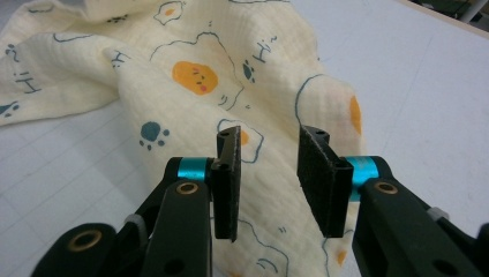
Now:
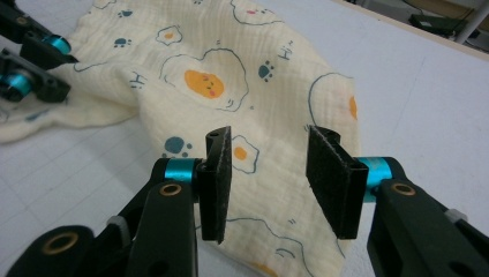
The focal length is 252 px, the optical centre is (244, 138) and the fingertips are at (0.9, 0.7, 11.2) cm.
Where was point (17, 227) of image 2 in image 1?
out of view
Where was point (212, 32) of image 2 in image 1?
[206, 11]
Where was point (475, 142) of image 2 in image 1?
[483, 126]
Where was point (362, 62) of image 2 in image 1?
[366, 42]
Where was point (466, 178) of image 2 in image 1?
[472, 164]
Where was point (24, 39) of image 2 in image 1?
out of view
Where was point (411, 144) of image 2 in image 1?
[416, 129]
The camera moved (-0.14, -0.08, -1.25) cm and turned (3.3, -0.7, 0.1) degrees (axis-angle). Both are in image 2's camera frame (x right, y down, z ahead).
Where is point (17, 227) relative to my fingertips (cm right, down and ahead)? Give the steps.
Same point in image 1: out of view, so can't triangulate
Depth by eye ≈ 13.2 cm
Right of the camera ≈ -12.0 cm
Down from the camera ≈ 4.8 cm
Offset = (right, down, depth) − fingertips = (-12.0, 4.8, 13.2) − (0.9, 0.7, 11.2) = (-12.9, 4.1, 2.0) cm
Is that point where the fingertips would close? no
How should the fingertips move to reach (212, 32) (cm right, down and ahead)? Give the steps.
Same point in image 1: (206, 11)
Lens distortion: small
With the camera's turn undone = (206, 11) rotated by (-3.3, 0.7, -0.1) degrees = (210, 29)
Parallax in y = 29 − 32 = -3 px, too small to triangulate
Depth by eye ≈ 22.6 cm
Right of the camera = (x − centre x) × depth ÷ focal length = (212 − 244) × 22.6 ÷ 252 = -2.9 cm
Down from the camera = (y − centre y) × depth ÷ focal length = (32 − 138) × 22.6 ÷ 252 = -9.5 cm
Offset = (right, down, depth) − fingertips = (-2.9, -9.5, 22.6) − (0.9, 0.7, 11.2) = (-3.8, -10.2, 11.4) cm
Is that point where the fingertips would close? no
